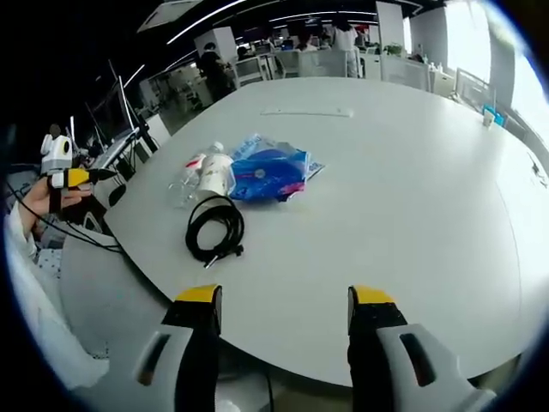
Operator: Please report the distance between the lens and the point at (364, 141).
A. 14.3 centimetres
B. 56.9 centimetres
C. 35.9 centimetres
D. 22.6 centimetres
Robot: C.
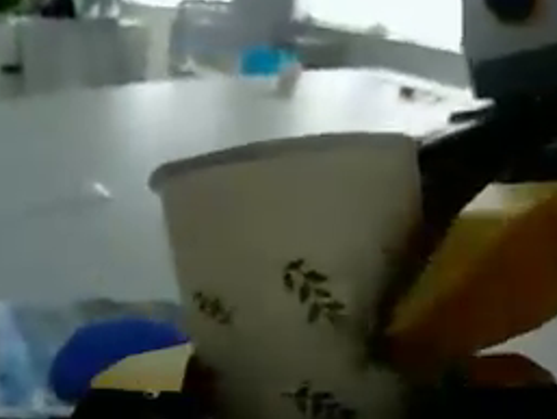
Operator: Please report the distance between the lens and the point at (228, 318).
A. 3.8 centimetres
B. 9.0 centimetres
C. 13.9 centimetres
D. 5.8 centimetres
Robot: B.
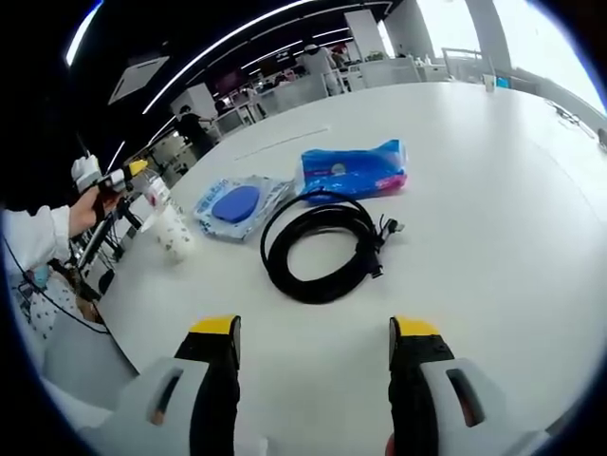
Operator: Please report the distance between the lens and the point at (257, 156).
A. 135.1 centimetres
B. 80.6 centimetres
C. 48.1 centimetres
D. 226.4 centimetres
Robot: C.
